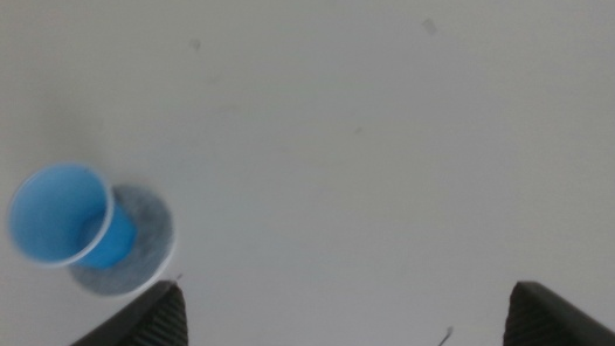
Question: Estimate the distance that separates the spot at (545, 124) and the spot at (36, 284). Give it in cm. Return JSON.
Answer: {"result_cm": 45.9}

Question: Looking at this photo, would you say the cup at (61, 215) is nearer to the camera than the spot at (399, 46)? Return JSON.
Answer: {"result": true}

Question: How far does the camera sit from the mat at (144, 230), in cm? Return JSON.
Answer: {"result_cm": 45.4}

